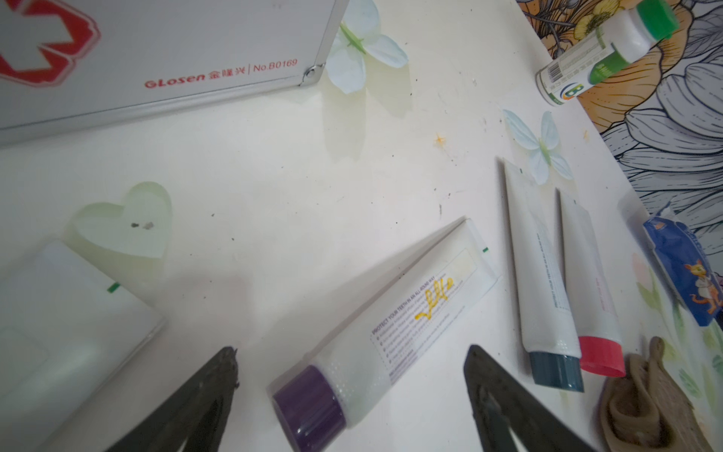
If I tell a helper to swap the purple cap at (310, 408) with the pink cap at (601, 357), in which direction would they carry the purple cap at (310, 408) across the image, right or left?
Right.
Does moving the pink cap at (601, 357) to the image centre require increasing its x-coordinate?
No.
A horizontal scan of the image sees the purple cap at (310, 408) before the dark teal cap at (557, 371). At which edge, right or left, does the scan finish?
Right.
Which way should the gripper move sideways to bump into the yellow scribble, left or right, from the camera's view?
Right.
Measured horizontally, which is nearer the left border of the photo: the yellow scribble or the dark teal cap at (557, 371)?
The yellow scribble.
